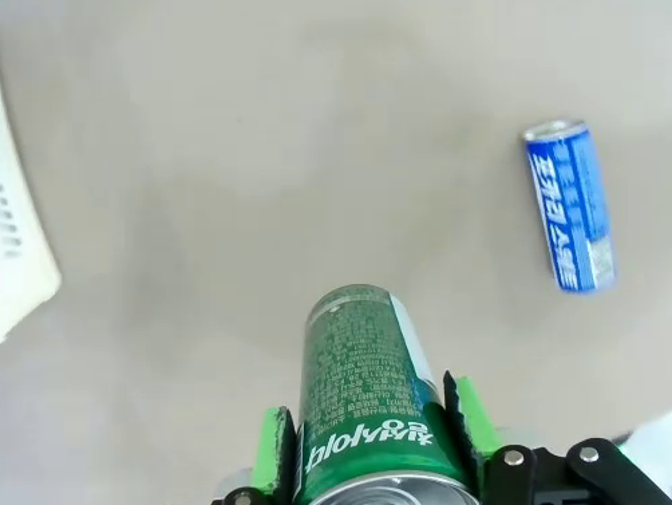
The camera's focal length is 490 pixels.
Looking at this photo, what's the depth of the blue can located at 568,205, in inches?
Around 13.0 in.
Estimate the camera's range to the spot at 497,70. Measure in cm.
Roughly 34.2 cm from the viewpoint.
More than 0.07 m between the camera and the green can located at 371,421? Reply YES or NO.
YES
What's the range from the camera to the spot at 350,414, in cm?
Somewhere near 13.1 cm.
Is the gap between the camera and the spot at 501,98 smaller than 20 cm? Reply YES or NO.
NO
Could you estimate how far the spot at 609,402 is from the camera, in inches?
The spot at 609,402 sits about 17.6 in away.
